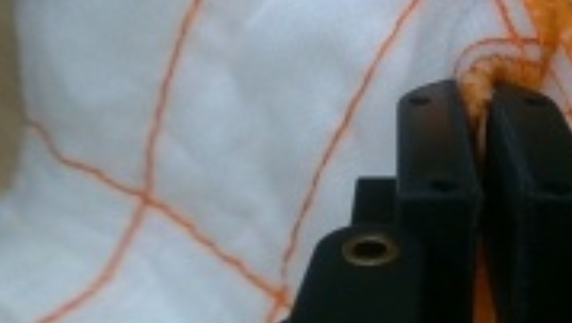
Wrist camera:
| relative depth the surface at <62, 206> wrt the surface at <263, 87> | 1.7 inches. |
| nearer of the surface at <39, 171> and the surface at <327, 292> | The surface at <327, 292>. |
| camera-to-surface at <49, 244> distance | 7.8 inches. |
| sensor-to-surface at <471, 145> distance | 3.4 inches. |
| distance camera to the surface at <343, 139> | 5.6 inches. |
